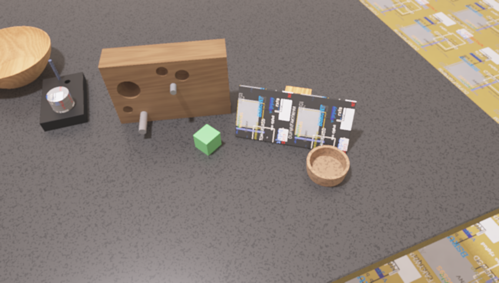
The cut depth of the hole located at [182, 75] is 0.6 inches.
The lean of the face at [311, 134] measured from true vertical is 30°.
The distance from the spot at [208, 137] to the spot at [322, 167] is 7.0 inches.
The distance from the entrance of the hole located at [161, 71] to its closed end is 0.6 inches.
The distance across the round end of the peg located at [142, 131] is 0.5 inches.
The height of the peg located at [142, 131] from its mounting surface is 1.6 inches.
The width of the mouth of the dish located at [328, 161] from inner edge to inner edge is 2.1 inches.
